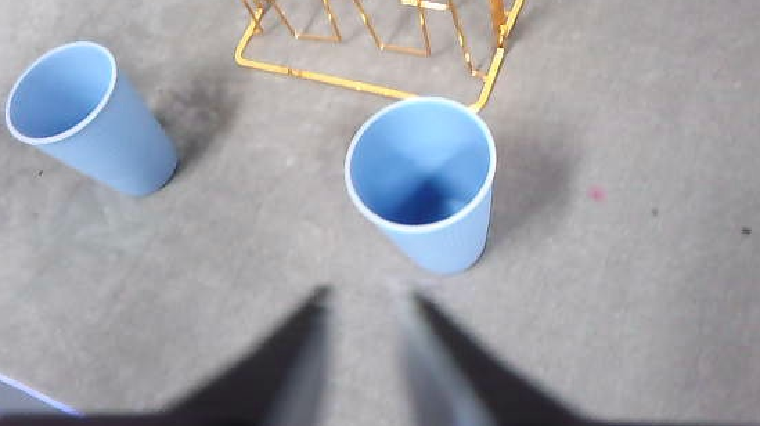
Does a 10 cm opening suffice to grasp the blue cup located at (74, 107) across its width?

yes

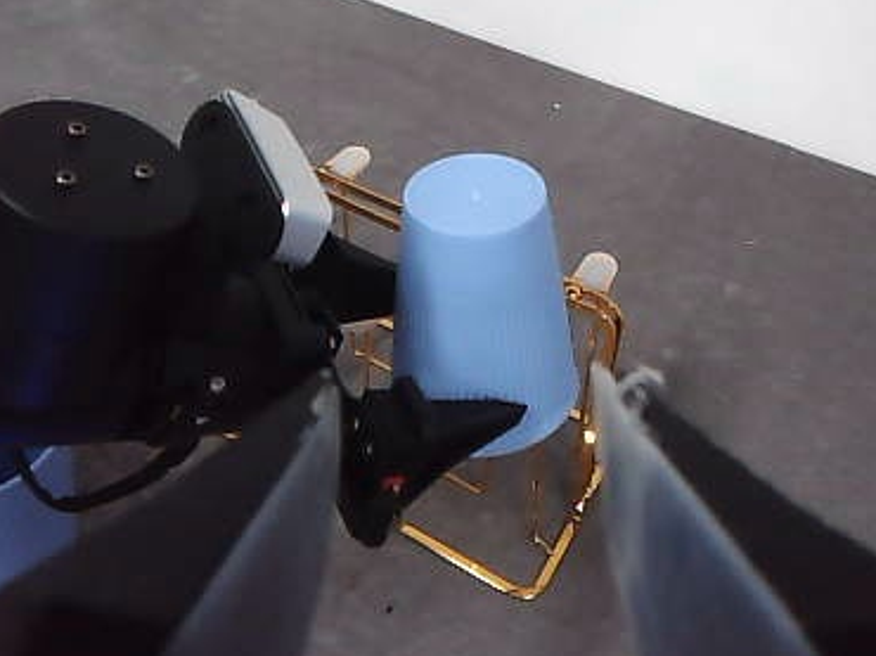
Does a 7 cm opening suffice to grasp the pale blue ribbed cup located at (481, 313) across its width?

yes

